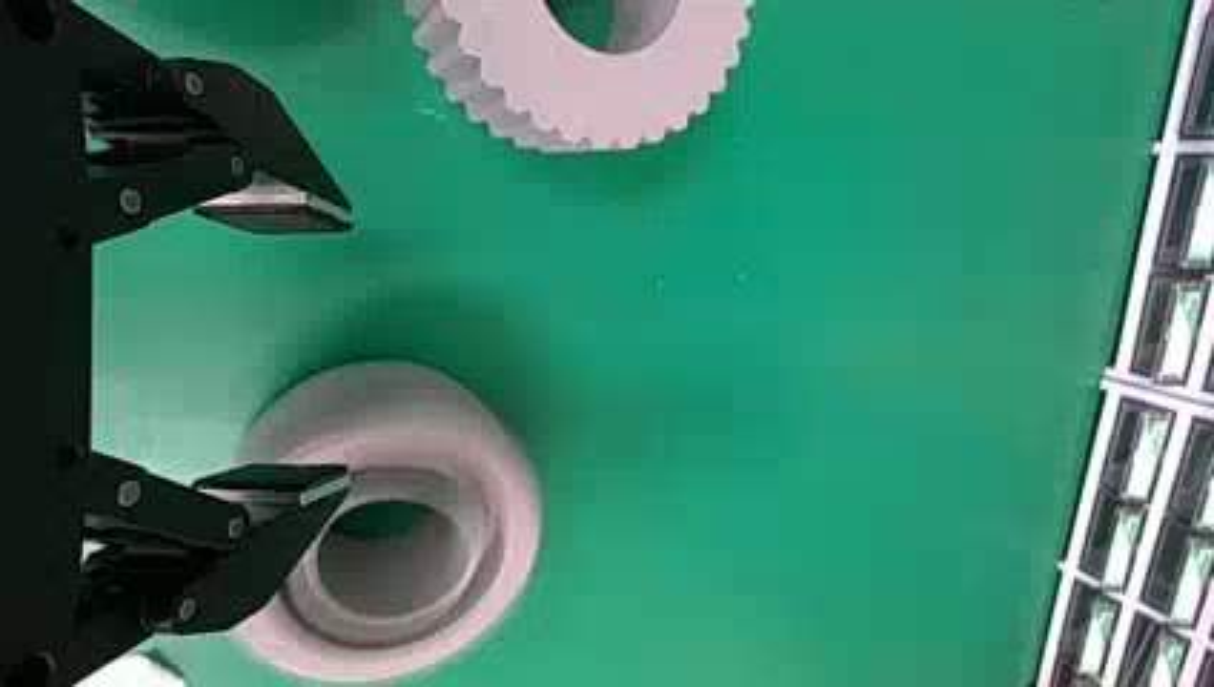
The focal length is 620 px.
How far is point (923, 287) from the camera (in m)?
0.35
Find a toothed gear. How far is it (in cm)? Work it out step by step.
Pixel: (568, 98)
Opposite edges: (436, 75), (725, 75)
Size in the image = 725 − 436 = 289 px
Actual size ≈ 9.5 cm
Depth = focal length × actual size ÷ size in the image = 620 × 9.5 ÷ 289 = 20.4 cm
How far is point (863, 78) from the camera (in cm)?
29.4
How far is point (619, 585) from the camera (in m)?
0.30
